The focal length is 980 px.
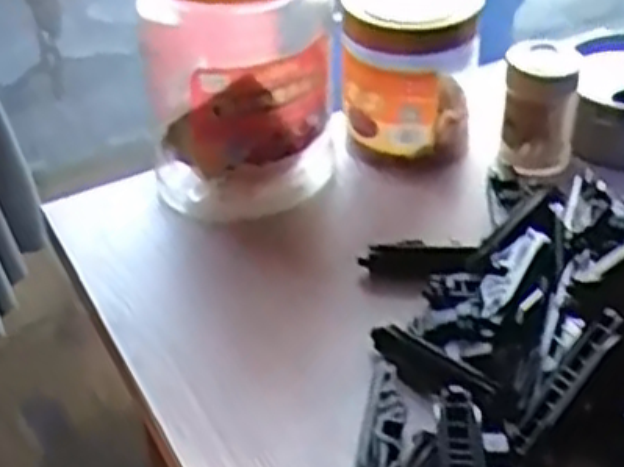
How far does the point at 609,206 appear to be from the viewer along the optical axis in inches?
20.74

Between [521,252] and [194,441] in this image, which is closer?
[194,441]

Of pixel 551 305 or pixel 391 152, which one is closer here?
pixel 551 305

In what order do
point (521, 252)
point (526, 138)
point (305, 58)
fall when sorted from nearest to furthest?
point (521, 252) → point (305, 58) → point (526, 138)

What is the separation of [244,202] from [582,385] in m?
0.246

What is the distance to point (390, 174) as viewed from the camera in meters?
0.648

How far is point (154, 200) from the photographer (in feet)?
2.072

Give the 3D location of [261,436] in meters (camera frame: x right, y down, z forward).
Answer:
(-0.025, 0.100, 0.481)

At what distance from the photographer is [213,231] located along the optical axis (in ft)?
1.984

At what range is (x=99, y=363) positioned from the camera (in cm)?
120.2

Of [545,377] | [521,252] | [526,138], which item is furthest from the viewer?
[526,138]

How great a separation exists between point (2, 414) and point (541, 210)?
1.008 m

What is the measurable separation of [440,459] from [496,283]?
0.103 m

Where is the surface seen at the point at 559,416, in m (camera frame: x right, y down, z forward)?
(0.109, 0.081, 0.435)

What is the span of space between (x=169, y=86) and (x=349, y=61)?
11.7 centimetres

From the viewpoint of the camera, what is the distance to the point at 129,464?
1274 millimetres

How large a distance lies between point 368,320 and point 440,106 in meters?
0.167

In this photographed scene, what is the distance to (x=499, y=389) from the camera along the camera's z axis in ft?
1.492

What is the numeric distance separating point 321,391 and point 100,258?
0.528ft

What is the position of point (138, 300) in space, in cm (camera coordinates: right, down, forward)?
(-10.1, 3.9, 56.8)

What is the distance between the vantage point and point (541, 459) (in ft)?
1.420

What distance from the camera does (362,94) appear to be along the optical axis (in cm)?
63.0

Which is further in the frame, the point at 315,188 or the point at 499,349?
the point at 315,188
